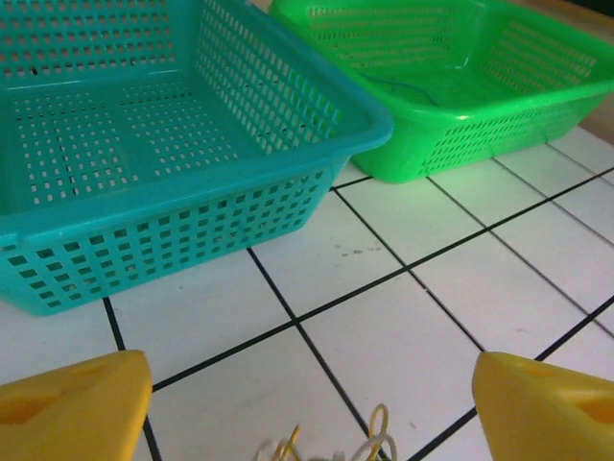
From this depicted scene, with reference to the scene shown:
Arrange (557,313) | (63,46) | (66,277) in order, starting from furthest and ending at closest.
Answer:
(63,46), (557,313), (66,277)

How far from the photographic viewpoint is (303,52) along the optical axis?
0.932 feet

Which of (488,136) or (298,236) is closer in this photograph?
(298,236)

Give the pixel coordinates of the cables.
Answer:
(376, 434)

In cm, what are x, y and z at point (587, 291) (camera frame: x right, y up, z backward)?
(22.5, -4.7, -30.0)

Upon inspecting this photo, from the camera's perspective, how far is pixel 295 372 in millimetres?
223

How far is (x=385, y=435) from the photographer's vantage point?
20.5 cm

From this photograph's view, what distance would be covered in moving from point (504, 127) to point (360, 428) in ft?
0.954

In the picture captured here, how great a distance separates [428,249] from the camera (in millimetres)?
308

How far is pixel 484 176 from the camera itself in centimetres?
39.1

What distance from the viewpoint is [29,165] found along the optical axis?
30.6 centimetres

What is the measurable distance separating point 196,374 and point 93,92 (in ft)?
1.070

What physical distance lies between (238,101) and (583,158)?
40.6 centimetres

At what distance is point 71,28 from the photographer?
36.7 cm

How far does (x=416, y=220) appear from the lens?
33.0cm

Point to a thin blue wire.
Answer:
(410,85)

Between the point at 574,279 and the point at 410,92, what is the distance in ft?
0.981

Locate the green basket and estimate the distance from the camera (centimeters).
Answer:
(460, 144), 33.5 centimeters

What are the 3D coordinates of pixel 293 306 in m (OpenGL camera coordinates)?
(-0.008, -0.049, -0.253)

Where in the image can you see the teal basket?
(240, 197)

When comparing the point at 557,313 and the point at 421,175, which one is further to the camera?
the point at 421,175
